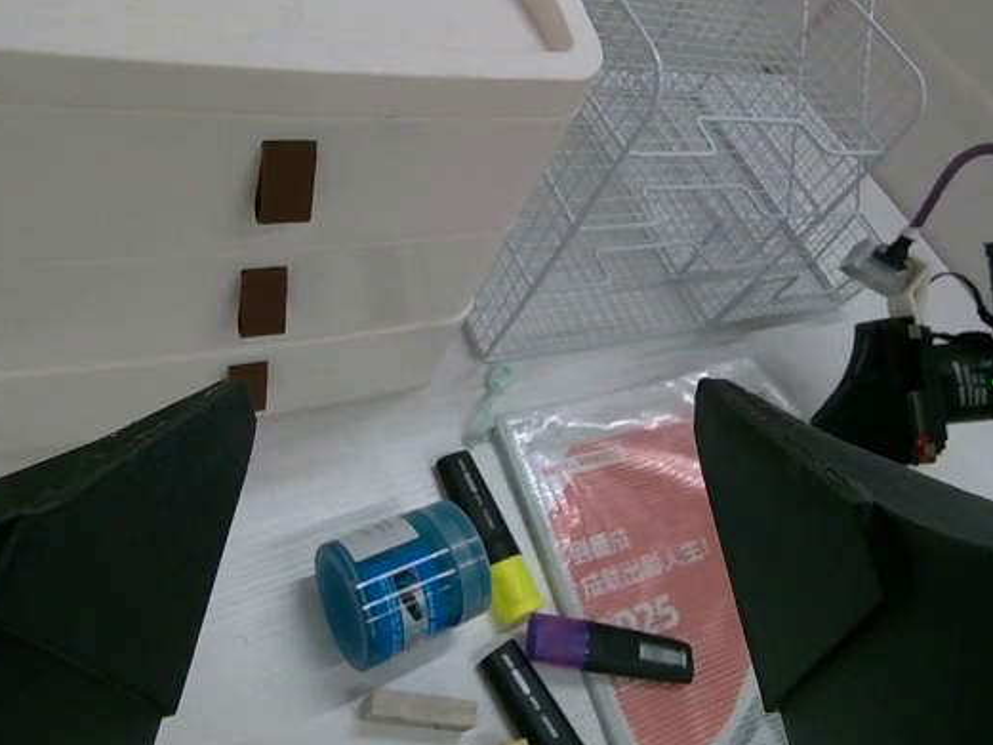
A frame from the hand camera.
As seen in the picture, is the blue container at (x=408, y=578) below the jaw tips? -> Yes.
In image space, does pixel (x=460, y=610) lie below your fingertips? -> Yes.
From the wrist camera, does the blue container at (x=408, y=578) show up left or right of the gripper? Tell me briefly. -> The blue container? left.
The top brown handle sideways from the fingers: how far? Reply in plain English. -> Roughly 7.0 centimetres to the left for the top brown handle.
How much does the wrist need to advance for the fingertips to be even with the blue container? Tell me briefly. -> Still 4.4 centimetres.
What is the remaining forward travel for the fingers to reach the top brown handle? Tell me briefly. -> Close to 13.6 centimetres.
